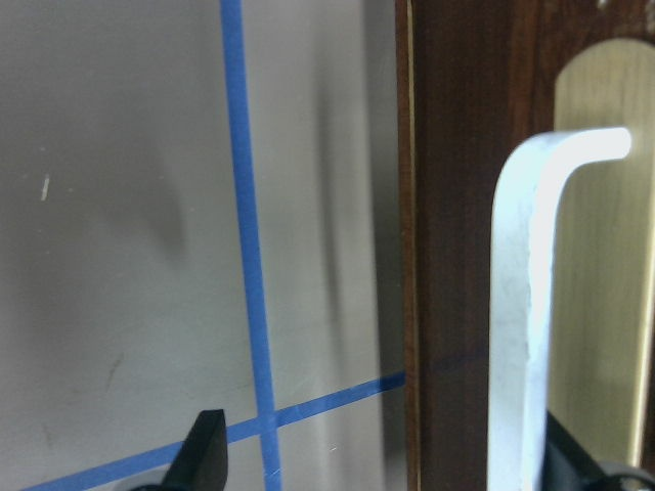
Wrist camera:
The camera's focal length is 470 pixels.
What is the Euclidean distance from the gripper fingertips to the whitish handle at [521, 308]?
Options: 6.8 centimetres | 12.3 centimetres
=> 6.8 centimetres
